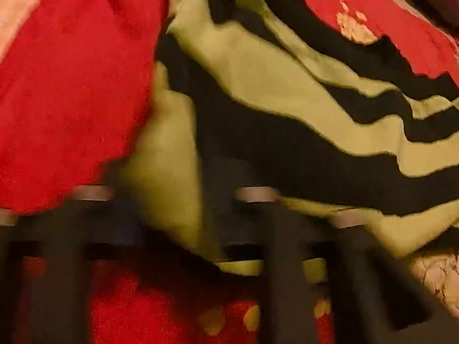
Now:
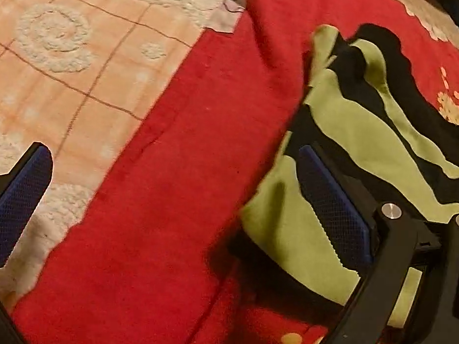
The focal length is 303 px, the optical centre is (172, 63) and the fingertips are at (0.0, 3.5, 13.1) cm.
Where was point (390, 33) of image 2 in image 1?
out of view
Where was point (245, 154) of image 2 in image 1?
[95, 108]
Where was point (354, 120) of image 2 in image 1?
[235, 52]
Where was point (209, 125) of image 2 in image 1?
[48, 84]
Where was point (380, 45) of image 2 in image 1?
out of view
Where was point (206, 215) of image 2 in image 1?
[56, 184]
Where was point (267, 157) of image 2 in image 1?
[124, 107]
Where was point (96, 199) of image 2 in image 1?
out of view
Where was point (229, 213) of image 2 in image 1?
[88, 178]
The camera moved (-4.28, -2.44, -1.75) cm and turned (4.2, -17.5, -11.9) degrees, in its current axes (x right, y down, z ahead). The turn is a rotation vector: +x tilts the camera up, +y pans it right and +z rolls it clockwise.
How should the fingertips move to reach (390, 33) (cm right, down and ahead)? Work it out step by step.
In image 1: out of view, so can't triangulate
Depth by eye ≈ 21.9 cm
Right of the camera ≈ 19.5 cm
Down from the camera ≈ -2.7 cm
Offset = (right, down, depth) − fingertips = (19.5, -2.7, 21.9) − (0.0, 3.5, 13.1) = (19.5, -6.2, 8.8) cm
Would closing now pinch that exact spot? no
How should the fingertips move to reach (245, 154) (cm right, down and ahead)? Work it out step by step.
In image 1: (95, 108)
Lens distortion: too large to triangulate
Depth by eye ≈ 17.6 cm
Right of the camera ≈ 4.5 cm
Down from the camera ≈ 5.6 cm
Offset = (right, down, depth) − fingertips = (4.5, 5.6, 17.6) − (0.0, 3.5, 13.1) = (4.5, 2.1, 4.5) cm
Would closing now pinch that exact spot? no
